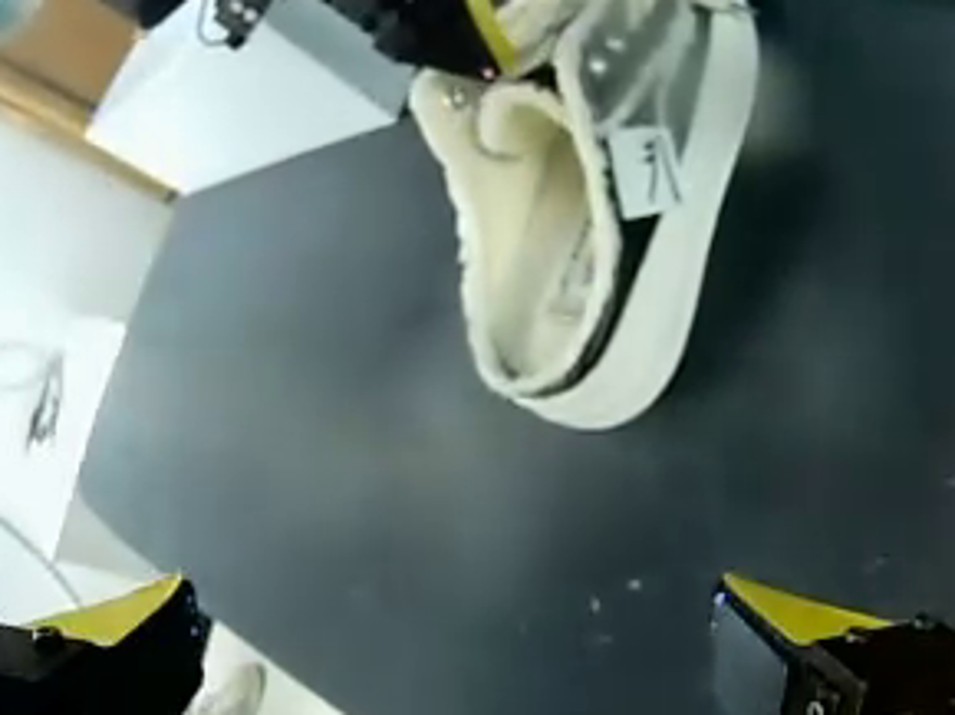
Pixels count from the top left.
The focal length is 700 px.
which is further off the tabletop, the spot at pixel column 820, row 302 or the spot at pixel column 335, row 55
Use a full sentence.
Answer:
Of the spot at pixel column 820, row 302 and the spot at pixel column 335, row 55, the spot at pixel column 335, row 55 is higher.
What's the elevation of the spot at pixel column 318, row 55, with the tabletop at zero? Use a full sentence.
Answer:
Measured up from the tabletop, the spot at pixel column 318, row 55 is at 80 mm.
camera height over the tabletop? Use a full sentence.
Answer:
The lens's height over the tabletop is 241 mm.
